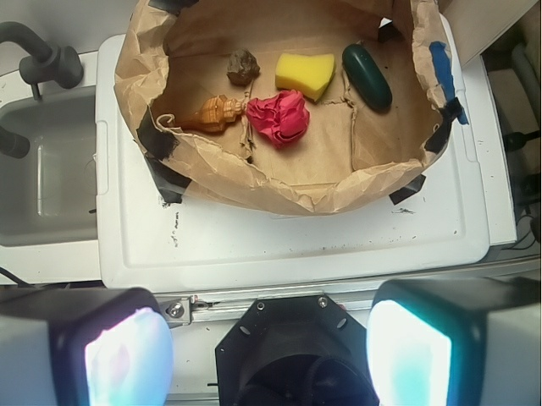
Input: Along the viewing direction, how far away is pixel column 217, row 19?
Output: From the viewpoint of this photo, pixel column 217, row 19 is 28.1 centimeters away.
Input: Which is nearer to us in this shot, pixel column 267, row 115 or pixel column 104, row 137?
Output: Pixel column 267, row 115 and pixel column 104, row 137 differ in depth, and the closer of them is pixel column 267, row 115.
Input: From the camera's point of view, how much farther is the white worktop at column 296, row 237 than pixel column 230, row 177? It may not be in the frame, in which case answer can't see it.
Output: With pixel column 230, row 177 set to zero depth, the white worktop at column 296, row 237 sits at 11.8 centimeters.
